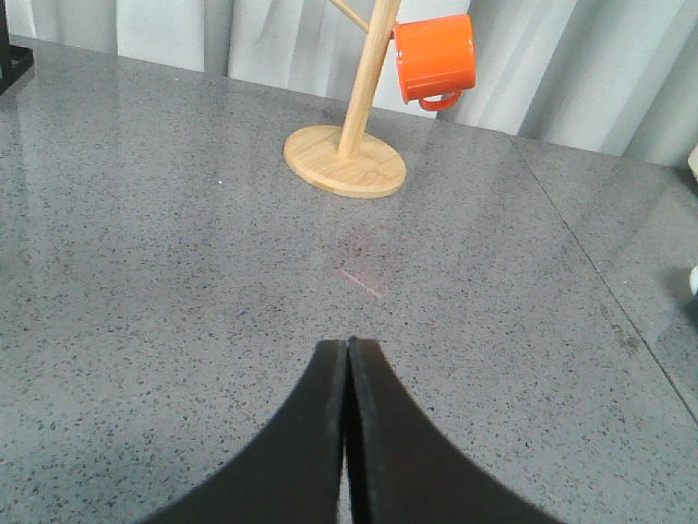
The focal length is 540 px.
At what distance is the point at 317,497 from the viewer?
6.1 centimetres

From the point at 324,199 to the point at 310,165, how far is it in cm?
4.5

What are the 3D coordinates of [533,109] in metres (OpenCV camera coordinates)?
(0.271, -0.201, 0.777)

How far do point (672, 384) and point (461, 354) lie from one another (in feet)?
0.585

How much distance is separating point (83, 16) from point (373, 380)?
0.703m

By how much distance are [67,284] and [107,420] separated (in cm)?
11.1

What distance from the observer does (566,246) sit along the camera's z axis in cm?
55.7

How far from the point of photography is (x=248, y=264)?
41.3 cm

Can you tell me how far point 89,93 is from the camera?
1.849 feet

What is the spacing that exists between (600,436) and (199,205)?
35.0 centimetres

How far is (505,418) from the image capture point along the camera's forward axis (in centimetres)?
35.7

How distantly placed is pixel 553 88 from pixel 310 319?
1.856ft

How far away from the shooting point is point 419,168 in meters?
0.614

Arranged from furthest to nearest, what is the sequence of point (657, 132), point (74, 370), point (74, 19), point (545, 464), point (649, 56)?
1. point (657, 132)
2. point (649, 56)
3. point (74, 19)
4. point (545, 464)
5. point (74, 370)

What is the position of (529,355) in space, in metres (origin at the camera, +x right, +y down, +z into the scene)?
(0.140, 0.081, 0.411)

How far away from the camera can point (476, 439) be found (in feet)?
1.107

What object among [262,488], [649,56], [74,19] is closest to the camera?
[262,488]

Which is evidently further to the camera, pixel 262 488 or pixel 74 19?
pixel 74 19

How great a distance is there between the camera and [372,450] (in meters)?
0.072

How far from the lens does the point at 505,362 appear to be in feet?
1.306

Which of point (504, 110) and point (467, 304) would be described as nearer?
point (467, 304)

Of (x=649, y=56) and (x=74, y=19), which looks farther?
(x=649, y=56)

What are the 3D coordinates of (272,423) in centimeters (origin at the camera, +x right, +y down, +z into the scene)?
(-1.1, 2.6, 8.2)
